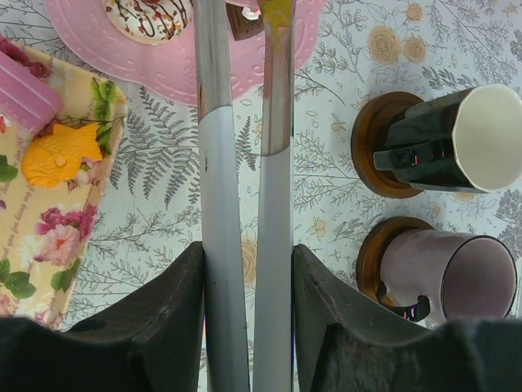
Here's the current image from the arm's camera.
The distance from the gripper fingertips to the black mug is what? Answer: ~21.7 cm
Approach-axis distance from fingertips to the drizzled doughnut near (148, 10), please. Answer: ~21.3 cm
So is the brown coaster near (384, 108) left of the fingers, or right of them? Answer: right
How much farther forward along the gripper's axis is the brown coaster near (384, 108) than the fingertips? Answer: ~24.6 cm
Should the end effector go left or right so it's aligned with the drizzled doughnut near (148, 10)? Answer: left
